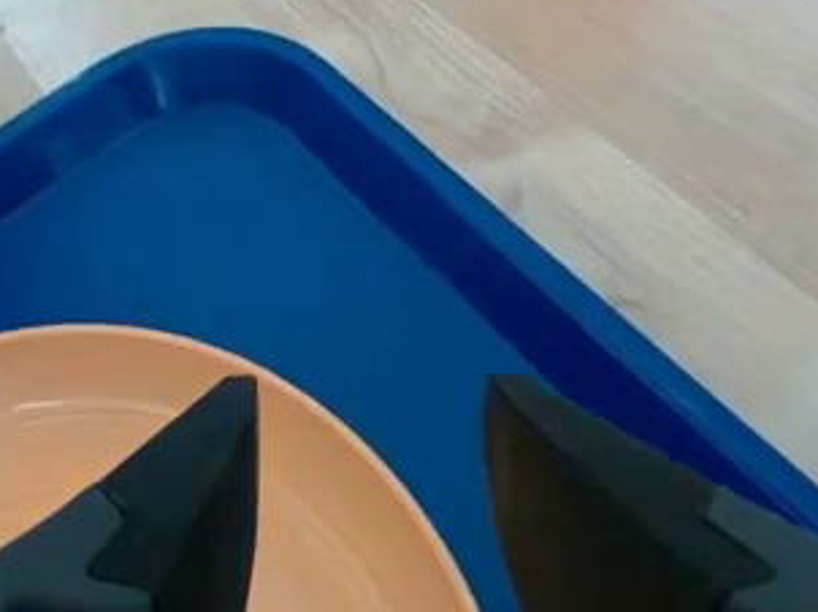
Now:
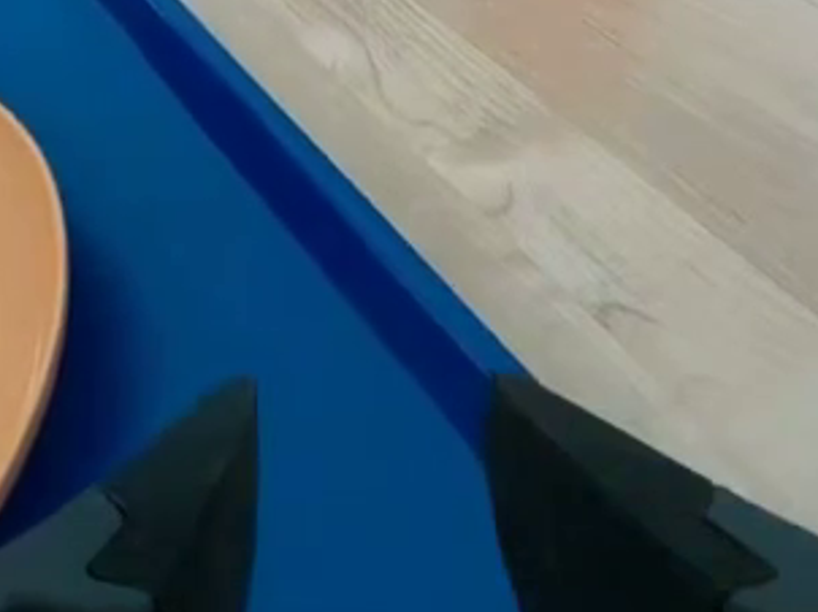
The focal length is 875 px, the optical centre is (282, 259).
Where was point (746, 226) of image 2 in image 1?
[754, 219]
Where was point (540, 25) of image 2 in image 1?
[545, 20]
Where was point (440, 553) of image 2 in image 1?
hidden
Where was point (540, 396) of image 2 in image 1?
on the gripper
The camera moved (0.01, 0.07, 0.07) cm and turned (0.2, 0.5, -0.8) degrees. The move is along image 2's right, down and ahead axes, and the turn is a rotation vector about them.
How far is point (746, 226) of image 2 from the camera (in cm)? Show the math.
Match in image 1: (754, 219)
Lens distortion: small
With the camera's turn undone = (754, 219) rotated by (-0.2, -0.5, 0.8) degrees = (745, 229)
Parallax in y = 229 - 226 = 3 px, too small to triangulate
Depth ≈ 25.9 cm
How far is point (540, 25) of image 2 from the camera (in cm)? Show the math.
Match in image 1: (545, 20)
Lens distortion: small
With the camera's turn undone = (545, 20) rotated by (-0.2, -0.5, 0.8) degrees = (540, 28)
Parallax in y = 28 - 25 = 3 px, too small to triangulate
Depth ≈ 31.7 cm
